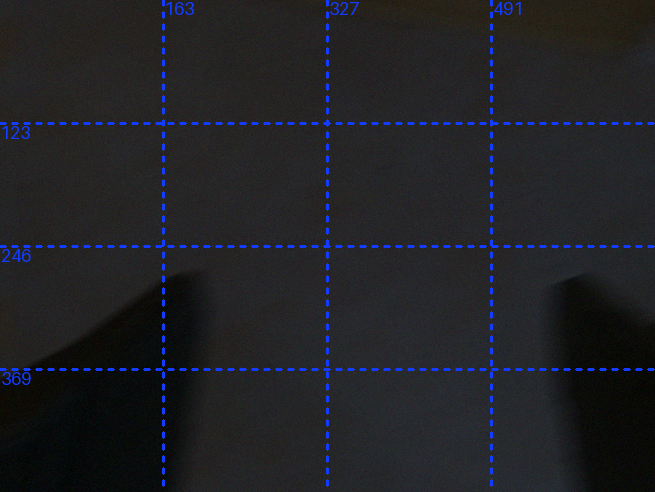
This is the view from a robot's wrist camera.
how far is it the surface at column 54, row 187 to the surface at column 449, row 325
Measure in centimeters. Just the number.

18.6

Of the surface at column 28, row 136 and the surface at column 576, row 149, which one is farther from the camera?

surface at column 576, row 149

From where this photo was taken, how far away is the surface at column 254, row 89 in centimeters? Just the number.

40.1

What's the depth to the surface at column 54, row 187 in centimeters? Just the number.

36.8

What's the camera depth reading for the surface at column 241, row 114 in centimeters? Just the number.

39.6

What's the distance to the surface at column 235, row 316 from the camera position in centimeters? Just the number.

36.8

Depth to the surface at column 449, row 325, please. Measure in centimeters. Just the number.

38.8

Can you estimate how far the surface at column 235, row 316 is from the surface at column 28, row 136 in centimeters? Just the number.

12.0

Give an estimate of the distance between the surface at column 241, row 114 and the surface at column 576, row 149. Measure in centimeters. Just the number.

17.4

